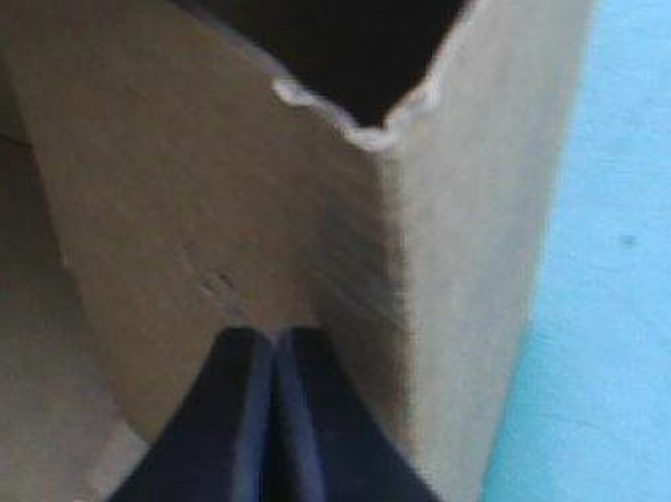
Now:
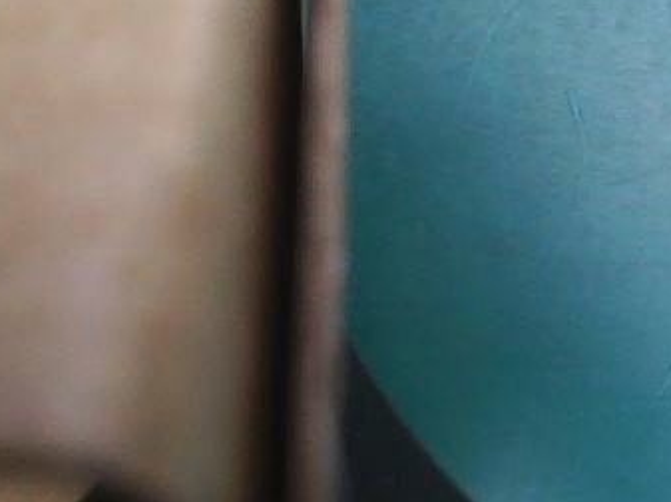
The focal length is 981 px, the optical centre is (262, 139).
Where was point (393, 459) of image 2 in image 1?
on the gripper
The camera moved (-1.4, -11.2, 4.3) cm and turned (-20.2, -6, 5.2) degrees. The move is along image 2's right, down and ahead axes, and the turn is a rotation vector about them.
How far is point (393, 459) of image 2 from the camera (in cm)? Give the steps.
Match in image 1: it moves with the camera, so can't triangulate
Estimated depth ≈ 8.8 cm
